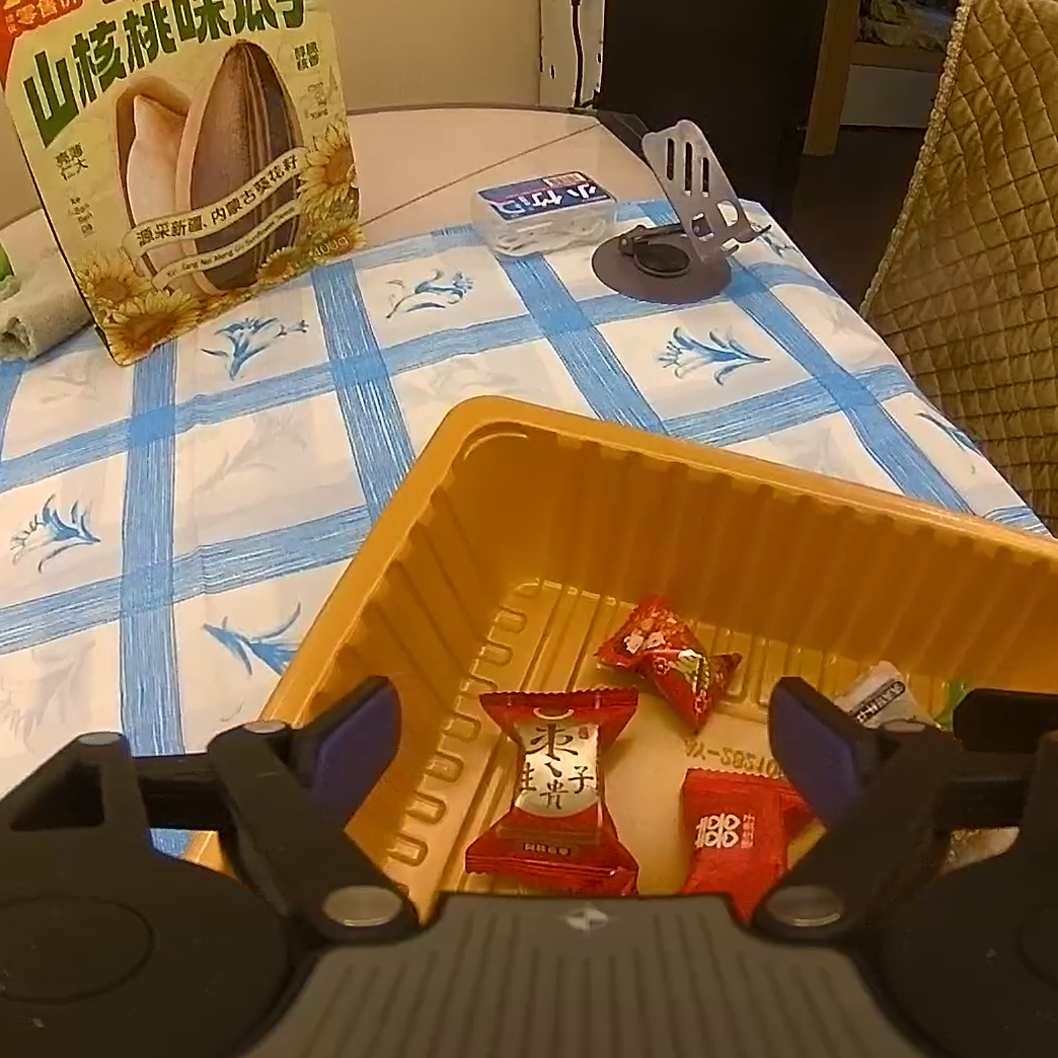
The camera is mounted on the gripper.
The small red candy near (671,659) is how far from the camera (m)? 0.254 m
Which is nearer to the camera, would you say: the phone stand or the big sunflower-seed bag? the big sunflower-seed bag
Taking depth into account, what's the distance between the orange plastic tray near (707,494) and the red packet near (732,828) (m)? 0.112 m
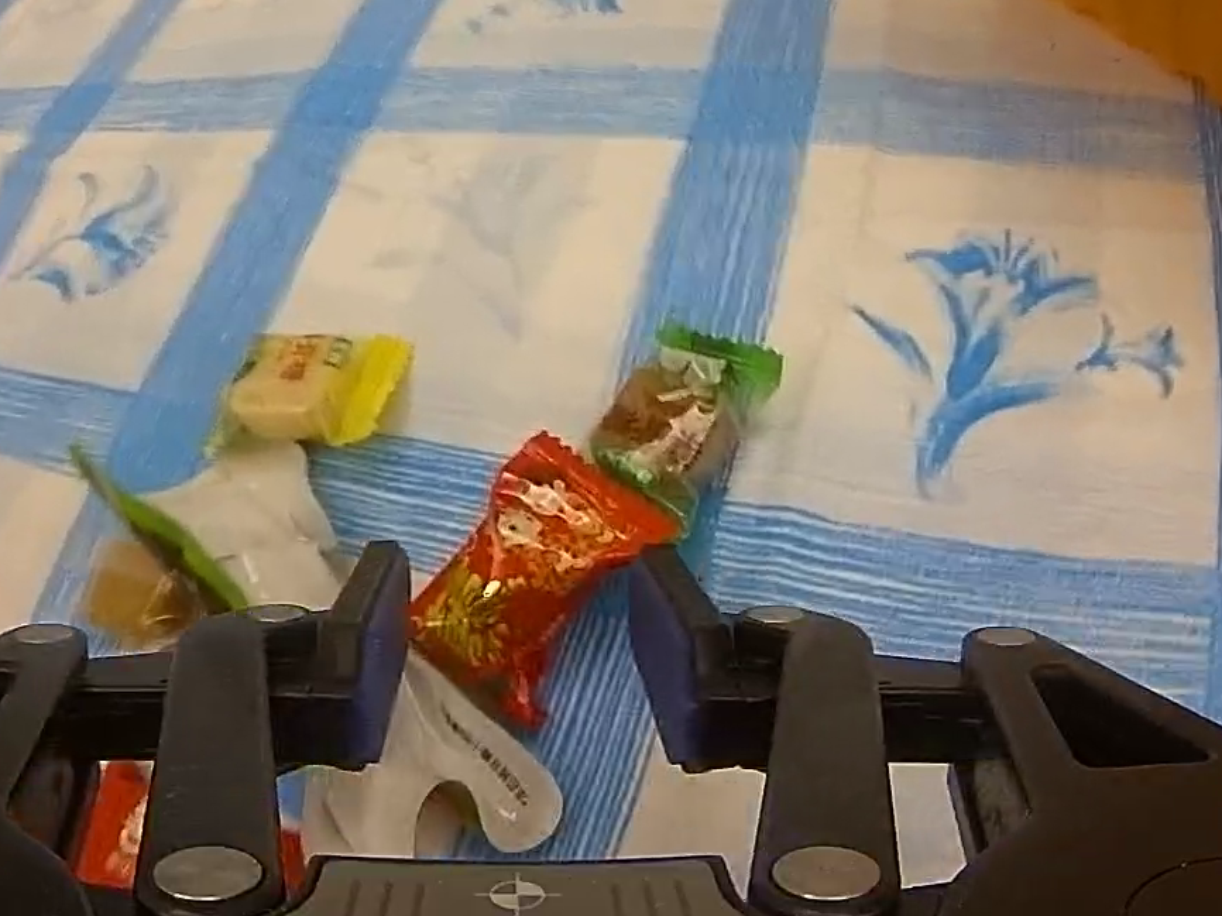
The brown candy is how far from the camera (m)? 0.205 m
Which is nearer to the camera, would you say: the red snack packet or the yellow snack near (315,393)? the red snack packet
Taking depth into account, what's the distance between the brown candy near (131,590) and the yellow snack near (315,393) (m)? 0.057 m
